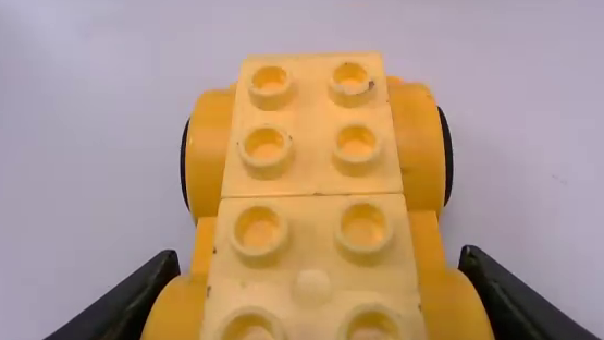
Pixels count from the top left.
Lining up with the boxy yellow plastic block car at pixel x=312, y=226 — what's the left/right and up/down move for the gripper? 0.1 cm left; 2.7 cm up.
